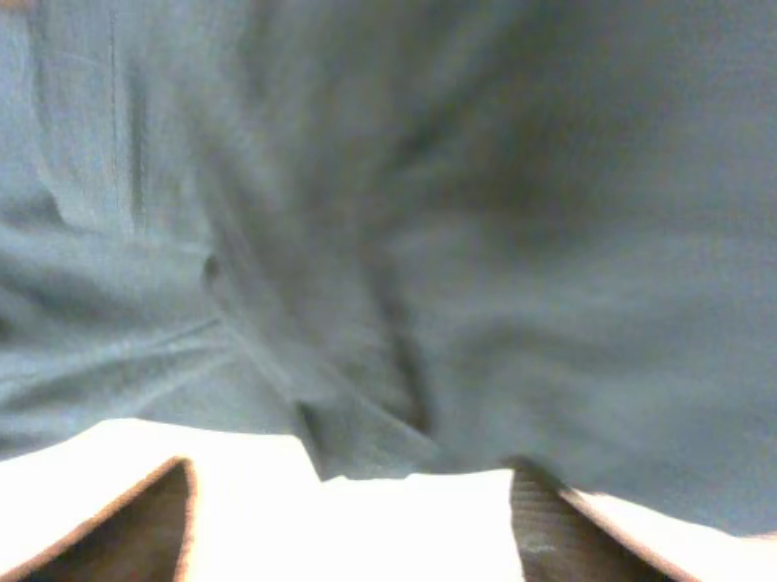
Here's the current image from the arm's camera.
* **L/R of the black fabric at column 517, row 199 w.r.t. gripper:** Right
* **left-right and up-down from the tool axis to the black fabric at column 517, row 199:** 48 millimetres right, then 32 millimetres up
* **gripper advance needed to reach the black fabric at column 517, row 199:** 74 millimetres
